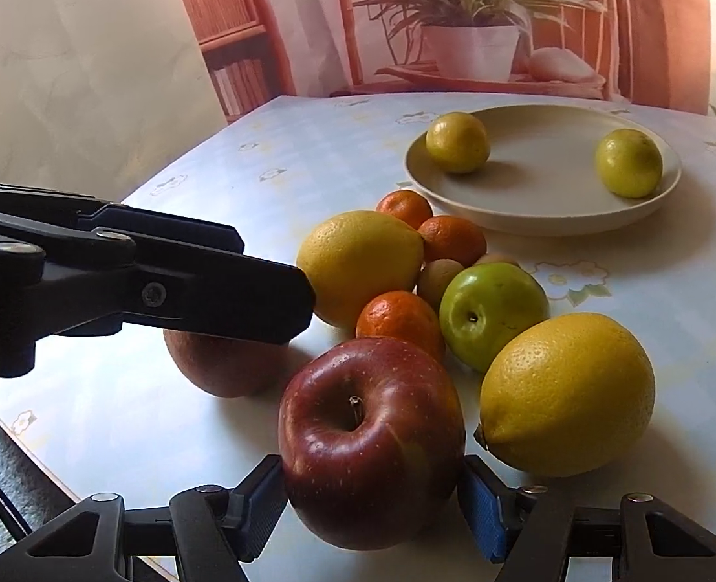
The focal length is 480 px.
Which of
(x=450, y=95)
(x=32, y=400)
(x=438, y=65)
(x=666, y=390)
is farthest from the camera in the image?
(x=438, y=65)

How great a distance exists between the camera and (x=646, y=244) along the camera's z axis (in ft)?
0.81

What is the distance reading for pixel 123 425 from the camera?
0.23 meters

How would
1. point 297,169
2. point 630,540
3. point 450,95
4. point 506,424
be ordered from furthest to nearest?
point 450,95, point 297,169, point 506,424, point 630,540

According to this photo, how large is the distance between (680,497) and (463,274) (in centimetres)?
12.4

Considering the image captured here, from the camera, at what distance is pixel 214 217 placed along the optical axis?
401 millimetres

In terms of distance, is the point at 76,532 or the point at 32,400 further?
the point at 32,400

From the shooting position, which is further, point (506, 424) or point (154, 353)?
point (154, 353)

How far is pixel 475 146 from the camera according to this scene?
321mm

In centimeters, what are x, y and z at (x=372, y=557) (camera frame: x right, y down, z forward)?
(0.5, 9.3, 15.1)

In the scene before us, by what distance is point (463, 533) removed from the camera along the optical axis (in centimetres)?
15.0

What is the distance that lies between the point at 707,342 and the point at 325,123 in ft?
1.49

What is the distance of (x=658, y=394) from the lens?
0.561ft

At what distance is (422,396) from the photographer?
12.0cm

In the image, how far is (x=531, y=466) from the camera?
0.457 ft

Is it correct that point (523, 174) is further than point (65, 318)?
Yes

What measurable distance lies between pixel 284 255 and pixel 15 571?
278mm

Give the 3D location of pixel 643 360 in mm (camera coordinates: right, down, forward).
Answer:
(92, 20, 136)

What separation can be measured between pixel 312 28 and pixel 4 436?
0.70m

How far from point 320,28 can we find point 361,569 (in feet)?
2.47

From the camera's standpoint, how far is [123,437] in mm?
226

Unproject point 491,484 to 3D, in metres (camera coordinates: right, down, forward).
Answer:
(0.031, 0.044, 0.102)

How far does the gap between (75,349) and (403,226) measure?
0.810ft
